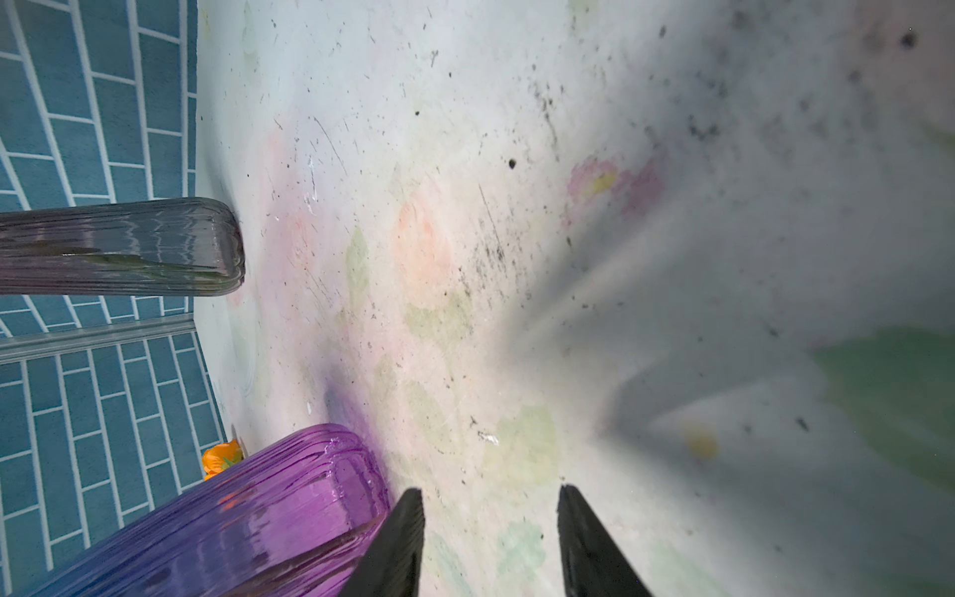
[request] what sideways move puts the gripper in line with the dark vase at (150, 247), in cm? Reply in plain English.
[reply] Compared with the fingertips, the dark vase at (150, 247) sits off to the side by 34.3 centimetres to the left.
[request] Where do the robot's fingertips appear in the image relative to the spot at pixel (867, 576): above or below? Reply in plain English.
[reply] The robot's fingertips appear above the spot at pixel (867, 576) in the image.
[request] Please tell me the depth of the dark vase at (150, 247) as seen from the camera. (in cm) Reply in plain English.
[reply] The dark vase at (150, 247) sits 34.6 centimetres from the camera.
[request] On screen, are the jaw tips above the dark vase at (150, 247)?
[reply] No.
